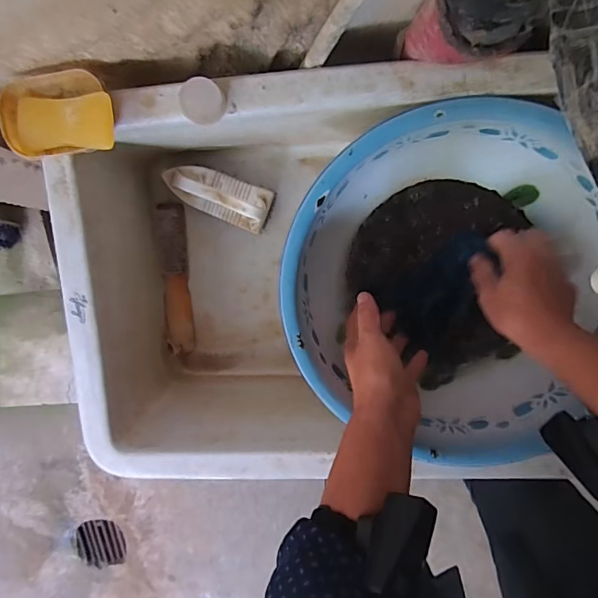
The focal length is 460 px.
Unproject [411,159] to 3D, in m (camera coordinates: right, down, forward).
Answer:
(0.127, -0.159, 0.517)

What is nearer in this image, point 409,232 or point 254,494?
point 409,232

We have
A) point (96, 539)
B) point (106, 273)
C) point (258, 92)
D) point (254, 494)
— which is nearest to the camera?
point (258, 92)

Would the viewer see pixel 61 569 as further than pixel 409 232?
Yes

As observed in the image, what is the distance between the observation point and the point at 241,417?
1.894ft

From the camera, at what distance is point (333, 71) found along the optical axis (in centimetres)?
41.3

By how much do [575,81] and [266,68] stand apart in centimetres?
32.9

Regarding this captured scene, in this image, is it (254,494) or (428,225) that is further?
(254,494)

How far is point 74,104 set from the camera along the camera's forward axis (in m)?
0.394

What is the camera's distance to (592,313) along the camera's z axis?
0.502 meters

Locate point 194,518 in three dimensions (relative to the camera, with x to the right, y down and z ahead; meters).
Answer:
(-0.317, 0.661, 1.407)

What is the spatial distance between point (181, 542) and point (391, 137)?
1408 millimetres

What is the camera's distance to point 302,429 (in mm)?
541

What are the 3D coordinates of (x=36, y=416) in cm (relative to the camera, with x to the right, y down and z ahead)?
(-84.2, 37.4, 146.1)

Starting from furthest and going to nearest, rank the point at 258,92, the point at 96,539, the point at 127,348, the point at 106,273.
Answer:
the point at 96,539 → the point at 127,348 → the point at 106,273 → the point at 258,92

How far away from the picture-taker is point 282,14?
0.368 meters

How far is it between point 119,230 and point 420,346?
0.385m

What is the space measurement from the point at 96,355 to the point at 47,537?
1.448 meters

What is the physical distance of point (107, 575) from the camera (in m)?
1.568

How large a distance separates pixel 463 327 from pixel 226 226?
0.334 metres

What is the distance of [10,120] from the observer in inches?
16.70

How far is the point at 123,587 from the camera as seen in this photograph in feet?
5.050

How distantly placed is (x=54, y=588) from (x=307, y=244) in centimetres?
182.0
